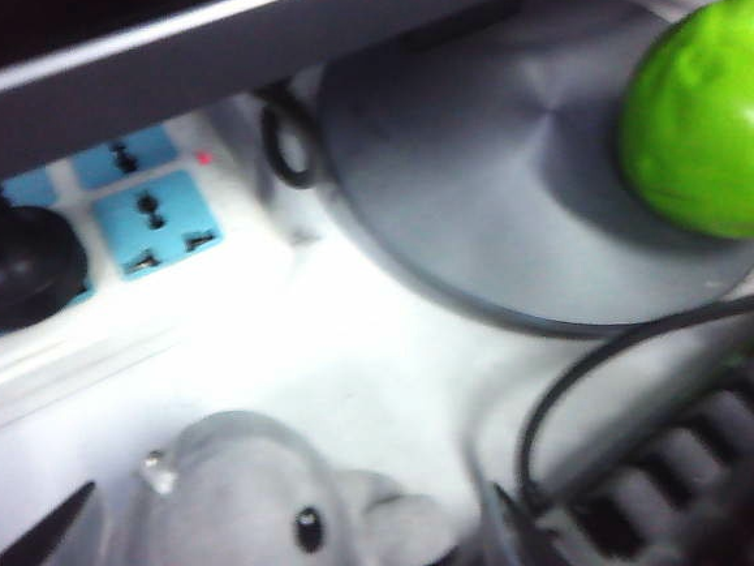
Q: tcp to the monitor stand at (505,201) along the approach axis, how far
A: 0.148 metres
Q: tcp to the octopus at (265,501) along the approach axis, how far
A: 0.017 metres
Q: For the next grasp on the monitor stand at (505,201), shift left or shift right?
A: right
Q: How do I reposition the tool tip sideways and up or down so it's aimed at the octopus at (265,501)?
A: 0.008 metres to the left / 0.024 metres down
